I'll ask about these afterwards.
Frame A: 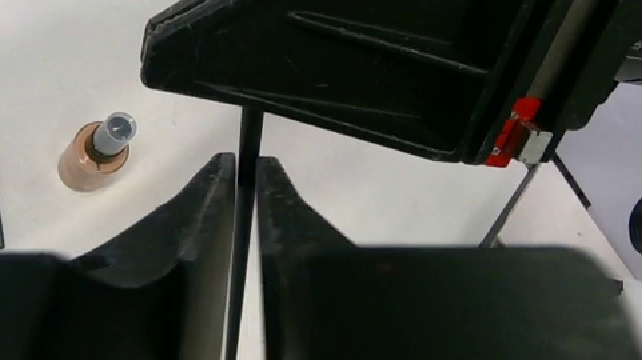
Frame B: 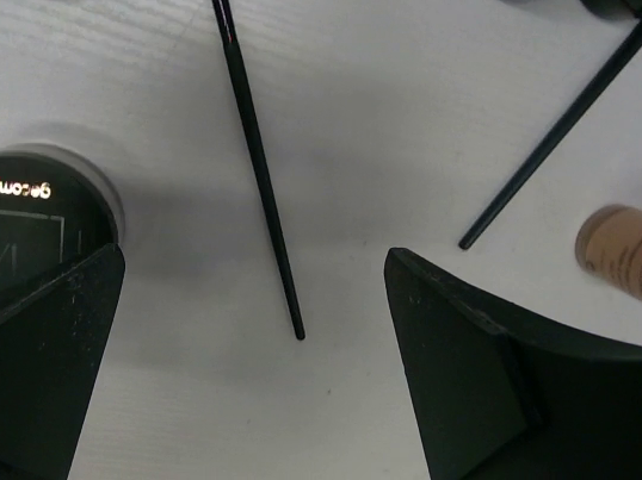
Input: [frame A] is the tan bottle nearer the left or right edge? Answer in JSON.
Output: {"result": "left"}
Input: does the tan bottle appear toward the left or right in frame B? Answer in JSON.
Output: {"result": "right"}
